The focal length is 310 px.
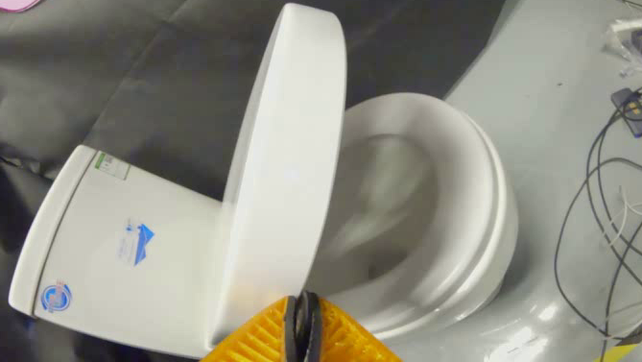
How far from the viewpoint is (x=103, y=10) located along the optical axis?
16.35 inches

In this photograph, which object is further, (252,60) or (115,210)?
(252,60)

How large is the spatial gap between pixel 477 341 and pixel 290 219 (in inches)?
22.70

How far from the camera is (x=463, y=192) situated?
0.801ft

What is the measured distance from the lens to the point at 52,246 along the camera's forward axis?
0.30 metres

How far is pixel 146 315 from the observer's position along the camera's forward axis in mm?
346

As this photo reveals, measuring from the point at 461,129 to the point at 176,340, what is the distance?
45.7 cm

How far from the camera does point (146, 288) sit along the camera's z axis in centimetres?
37.1

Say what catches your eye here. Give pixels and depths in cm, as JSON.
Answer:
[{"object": "grey floor", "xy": [539, 84], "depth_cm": 59.8}, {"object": "rounded tank", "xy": [122, 247], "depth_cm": 38.2}, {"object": "smooth glossy oval toilet lid", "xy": [285, 160], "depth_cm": 12.3}]

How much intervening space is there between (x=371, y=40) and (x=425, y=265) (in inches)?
22.88

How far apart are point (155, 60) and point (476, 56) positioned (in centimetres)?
80.5

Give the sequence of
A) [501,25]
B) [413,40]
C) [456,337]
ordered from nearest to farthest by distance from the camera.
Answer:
[456,337], [413,40], [501,25]

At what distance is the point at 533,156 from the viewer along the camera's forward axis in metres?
0.56

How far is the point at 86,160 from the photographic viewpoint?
41.3 cm

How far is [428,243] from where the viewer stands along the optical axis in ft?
0.84

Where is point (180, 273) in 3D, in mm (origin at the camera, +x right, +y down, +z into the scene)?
(-212, 161, 427)

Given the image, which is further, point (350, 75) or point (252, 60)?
point (350, 75)

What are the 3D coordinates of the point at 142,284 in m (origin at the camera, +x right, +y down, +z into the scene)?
(-0.251, 0.169, 0.371)
